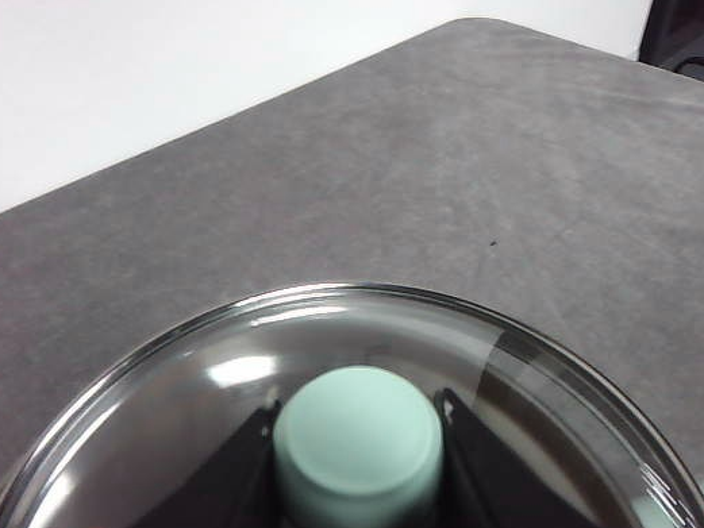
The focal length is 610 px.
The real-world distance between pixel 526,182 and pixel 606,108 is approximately 0.165 m.
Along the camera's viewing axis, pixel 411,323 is 0.188 m out.
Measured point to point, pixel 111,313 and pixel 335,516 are 0.327 m apart.
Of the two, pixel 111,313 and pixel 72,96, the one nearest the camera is pixel 111,313.
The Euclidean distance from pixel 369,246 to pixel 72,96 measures 0.255 m.
